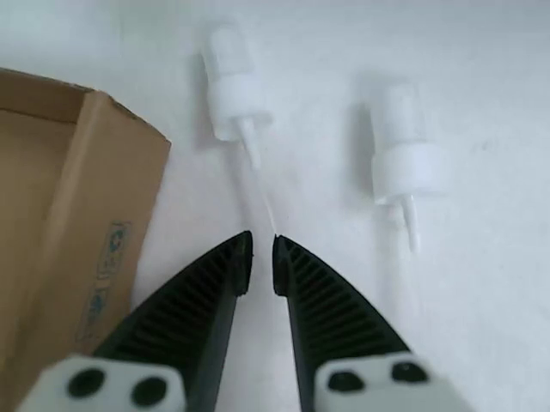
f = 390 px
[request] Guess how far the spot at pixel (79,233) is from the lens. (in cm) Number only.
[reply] 11.9
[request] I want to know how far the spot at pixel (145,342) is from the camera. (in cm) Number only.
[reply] 8.5
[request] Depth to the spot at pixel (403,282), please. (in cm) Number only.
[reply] 16.5
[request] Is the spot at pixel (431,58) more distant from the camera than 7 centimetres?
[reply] yes
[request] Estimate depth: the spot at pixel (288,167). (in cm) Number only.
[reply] 17.4
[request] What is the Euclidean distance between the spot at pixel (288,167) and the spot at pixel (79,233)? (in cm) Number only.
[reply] 8.8
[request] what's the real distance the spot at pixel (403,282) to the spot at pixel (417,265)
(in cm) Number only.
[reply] 0.9
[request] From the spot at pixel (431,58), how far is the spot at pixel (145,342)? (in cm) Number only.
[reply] 15.7
